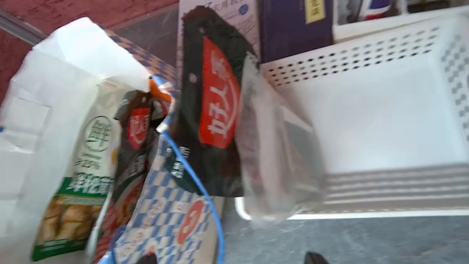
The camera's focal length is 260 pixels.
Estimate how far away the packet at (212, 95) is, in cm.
25.4
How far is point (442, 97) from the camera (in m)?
0.35
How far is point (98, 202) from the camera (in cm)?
41.5
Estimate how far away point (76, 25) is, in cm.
27.6
